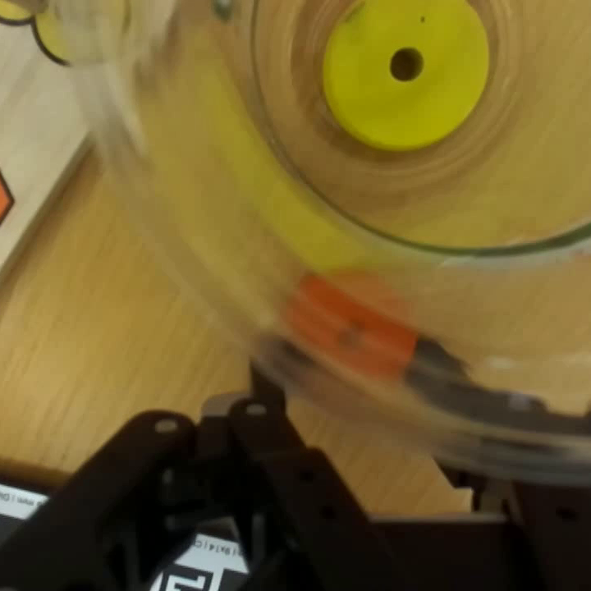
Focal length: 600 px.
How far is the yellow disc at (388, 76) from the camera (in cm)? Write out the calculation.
Real size ≈ 3.7 cm
Edge pixels: (322, 76), (487, 76)
Apparent size = 487 − 322 = 165 px
Depth = focal length × real size / apparent size = 600 × 3.7 / 165 = 13.5 cm
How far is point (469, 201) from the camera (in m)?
0.154
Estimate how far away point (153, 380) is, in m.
0.174
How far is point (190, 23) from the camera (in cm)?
14.4
